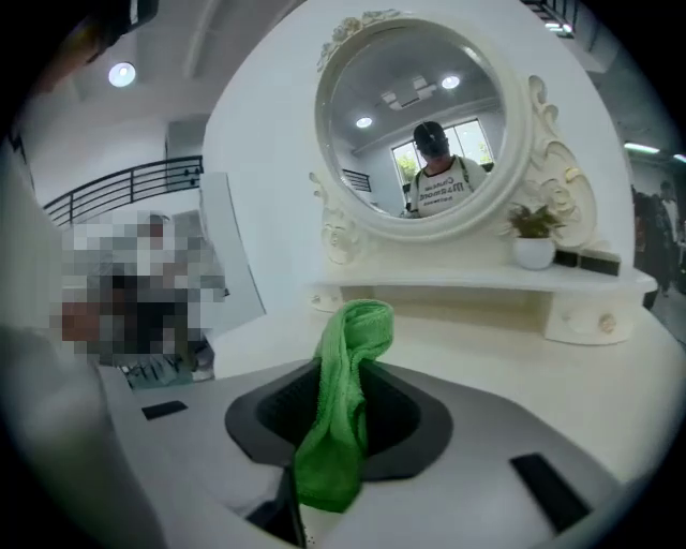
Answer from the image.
What depth would a depth sensor at the camera report for the spot at pixel (327, 279)?
about 0.365 meters
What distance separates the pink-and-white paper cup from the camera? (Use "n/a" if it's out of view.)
n/a
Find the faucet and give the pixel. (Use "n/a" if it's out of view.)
n/a
The spot at pixel (314, 305) nearer to the lens than the spot at pixel (351, 309)? Answer yes or no.
no
